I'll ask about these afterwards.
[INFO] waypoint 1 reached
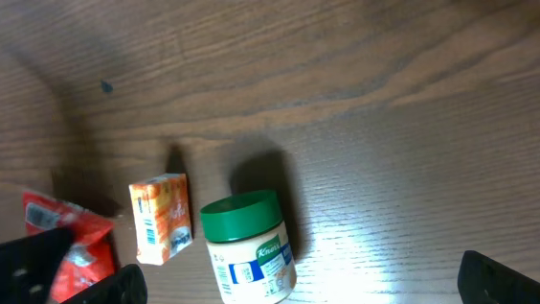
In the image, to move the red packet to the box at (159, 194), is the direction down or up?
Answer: Up
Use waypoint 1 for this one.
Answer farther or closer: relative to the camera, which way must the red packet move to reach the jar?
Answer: Closer
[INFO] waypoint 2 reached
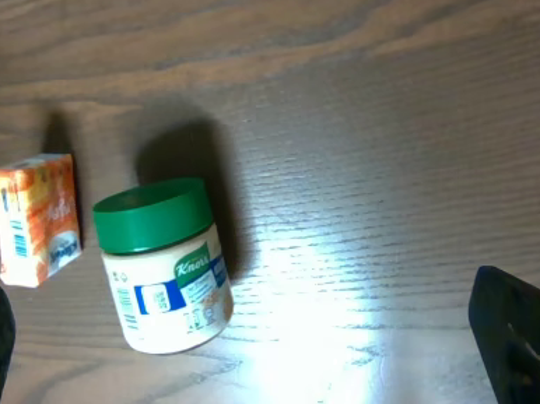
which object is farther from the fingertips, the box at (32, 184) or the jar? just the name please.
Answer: The box
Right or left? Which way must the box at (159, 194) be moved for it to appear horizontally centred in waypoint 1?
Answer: Right
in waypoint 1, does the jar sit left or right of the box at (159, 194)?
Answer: Right
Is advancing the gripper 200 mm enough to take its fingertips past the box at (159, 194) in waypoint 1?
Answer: Yes
